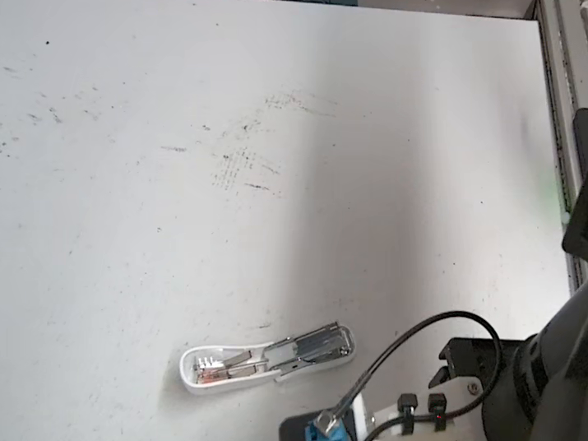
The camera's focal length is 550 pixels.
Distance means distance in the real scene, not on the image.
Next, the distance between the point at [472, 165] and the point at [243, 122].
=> 211 millimetres
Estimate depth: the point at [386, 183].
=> 480 millimetres
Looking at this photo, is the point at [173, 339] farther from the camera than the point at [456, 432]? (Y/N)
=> Y
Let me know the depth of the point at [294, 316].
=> 415 millimetres
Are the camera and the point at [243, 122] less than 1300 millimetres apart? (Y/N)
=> Y
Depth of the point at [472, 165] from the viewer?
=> 480 millimetres
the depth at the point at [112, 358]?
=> 419 millimetres
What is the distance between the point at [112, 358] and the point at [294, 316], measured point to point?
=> 123 millimetres
